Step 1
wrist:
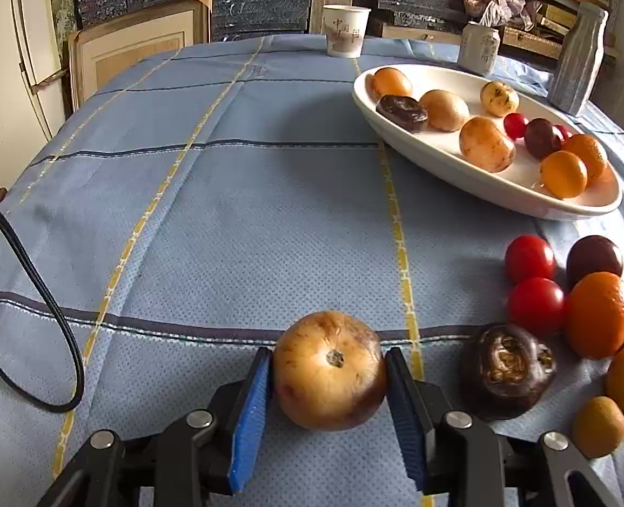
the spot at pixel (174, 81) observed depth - 0.38 meters
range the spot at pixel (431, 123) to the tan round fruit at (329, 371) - 0.24 meters
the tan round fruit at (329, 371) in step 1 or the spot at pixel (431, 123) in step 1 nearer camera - the tan round fruit at (329, 371) in step 1
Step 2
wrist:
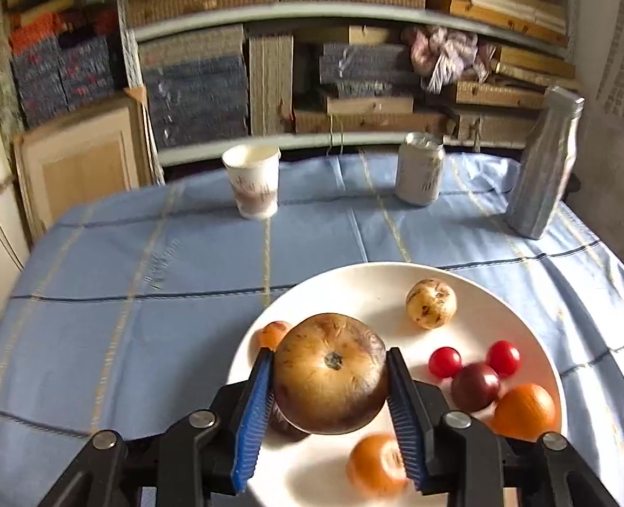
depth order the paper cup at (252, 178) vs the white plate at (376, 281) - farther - the paper cup
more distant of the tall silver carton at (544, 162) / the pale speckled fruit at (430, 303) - the tall silver carton
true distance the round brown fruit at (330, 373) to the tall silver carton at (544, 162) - 0.40 meters
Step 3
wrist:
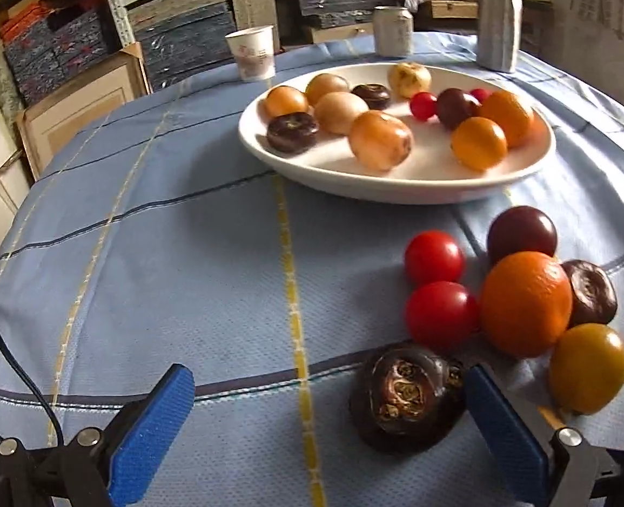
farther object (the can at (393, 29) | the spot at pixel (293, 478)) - the can at (393, 29)
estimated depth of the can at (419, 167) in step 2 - 0.41 meters
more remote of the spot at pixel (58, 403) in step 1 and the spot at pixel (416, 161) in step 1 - the spot at pixel (416, 161) in step 1
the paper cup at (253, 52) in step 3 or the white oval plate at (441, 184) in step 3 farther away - the paper cup
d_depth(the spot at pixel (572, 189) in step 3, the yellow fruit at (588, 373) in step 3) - 0.11 meters
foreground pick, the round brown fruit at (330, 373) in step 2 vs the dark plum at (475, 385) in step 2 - the round brown fruit
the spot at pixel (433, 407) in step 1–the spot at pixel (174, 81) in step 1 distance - 0.46 meters
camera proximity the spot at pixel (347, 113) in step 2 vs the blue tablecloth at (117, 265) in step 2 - the blue tablecloth at (117, 265) in step 2
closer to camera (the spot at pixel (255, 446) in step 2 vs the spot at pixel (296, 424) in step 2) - the spot at pixel (255, 446) in step 2
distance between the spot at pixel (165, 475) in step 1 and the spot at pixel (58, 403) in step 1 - 0.11 meters
